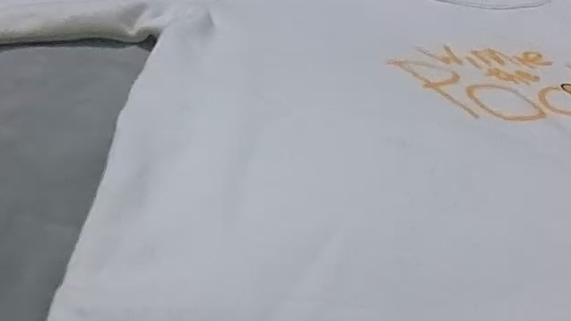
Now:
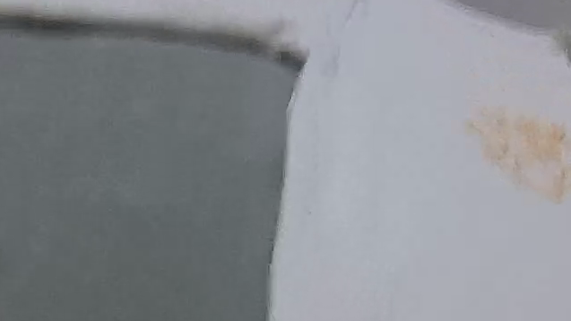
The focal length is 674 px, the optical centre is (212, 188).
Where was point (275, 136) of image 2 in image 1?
[111, 121]
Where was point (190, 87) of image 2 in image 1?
[8, 91]
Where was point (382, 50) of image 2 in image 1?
[276, 12]
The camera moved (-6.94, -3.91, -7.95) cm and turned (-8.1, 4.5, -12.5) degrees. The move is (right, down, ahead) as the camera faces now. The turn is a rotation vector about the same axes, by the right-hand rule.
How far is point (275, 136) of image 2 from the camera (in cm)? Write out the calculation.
In image 1: (111, 121)
Lens distortion: small
Corrected for the turn = (111, 121) rotated by (8.1, -4.5, 12.5) degrees = (81, -6)
Disparity in x = 81 - 275 = -194 px
Pixels from centre = 81 - 212 = -131 px
Depth = (focal length * move right - pixels from centre * move ahead) / disparity = (674 * (-6.94) - (-131) * (-7.95)) / (-194) = (-4677.56 - 1041.45) / (-194) = -5719.01 / (-194) = 29.5 cm
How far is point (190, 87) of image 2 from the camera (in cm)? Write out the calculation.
In image 1: (8, 91)
Lens distortion: too large to triangulate
Depth by eye: about 30.0 cm
